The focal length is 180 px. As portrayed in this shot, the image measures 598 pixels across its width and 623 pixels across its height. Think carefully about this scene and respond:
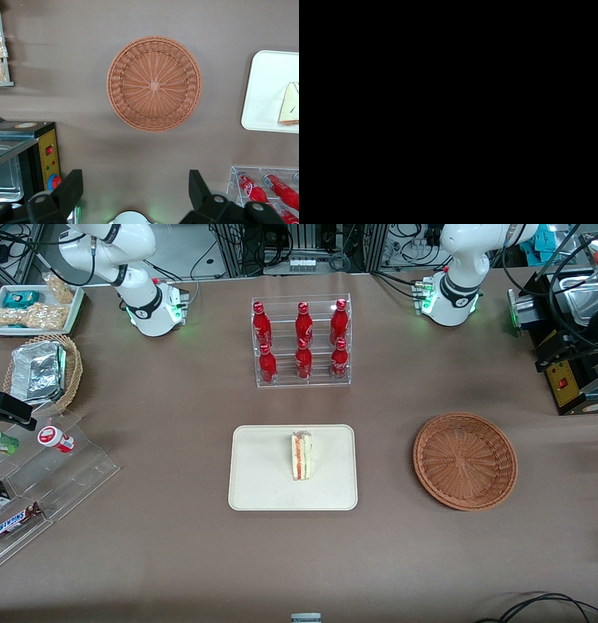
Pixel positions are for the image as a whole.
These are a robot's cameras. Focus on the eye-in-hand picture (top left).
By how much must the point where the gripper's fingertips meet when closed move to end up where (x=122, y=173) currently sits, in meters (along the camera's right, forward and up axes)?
(-0.094, 0.521, -0.172)

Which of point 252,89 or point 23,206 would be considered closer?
point 23,206

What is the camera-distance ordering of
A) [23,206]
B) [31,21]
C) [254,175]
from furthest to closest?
[254,175], [31,21], [23,206]

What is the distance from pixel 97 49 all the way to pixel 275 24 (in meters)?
0.562

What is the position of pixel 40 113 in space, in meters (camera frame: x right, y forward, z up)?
(-0.388, 0.637, 0.005)

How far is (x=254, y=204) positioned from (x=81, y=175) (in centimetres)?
12.8

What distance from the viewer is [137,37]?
0.575 meters

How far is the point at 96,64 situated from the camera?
0.596 metres

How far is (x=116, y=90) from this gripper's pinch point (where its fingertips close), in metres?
0.450

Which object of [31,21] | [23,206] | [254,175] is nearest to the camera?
[23,206]

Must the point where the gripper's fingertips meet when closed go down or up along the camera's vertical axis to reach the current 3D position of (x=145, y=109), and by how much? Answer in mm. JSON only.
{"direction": "up", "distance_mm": 69}

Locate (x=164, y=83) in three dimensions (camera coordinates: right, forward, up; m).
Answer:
(0.046, 0.597, 0.101)

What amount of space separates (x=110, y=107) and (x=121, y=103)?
54mm

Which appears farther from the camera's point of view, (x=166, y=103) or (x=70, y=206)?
(x=166, y=103)

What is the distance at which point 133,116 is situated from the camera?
1.980 feet

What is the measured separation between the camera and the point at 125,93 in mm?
604

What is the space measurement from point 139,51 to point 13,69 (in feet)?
1.412

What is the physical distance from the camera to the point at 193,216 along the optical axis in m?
0.084

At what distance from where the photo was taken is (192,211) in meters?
0.089

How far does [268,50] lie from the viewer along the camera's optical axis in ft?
1.884

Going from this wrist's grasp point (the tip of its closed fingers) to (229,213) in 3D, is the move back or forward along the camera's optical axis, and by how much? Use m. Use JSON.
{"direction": "back", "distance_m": 0.066}

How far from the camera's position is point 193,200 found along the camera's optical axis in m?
0.130

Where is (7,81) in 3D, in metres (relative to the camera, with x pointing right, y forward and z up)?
(-0.472, 0.593, 0.107)

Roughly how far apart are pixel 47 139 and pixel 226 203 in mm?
619

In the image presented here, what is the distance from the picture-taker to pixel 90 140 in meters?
0.657

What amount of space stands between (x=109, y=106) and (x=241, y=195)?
54.1 cm

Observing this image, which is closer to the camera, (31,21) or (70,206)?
(70,206)
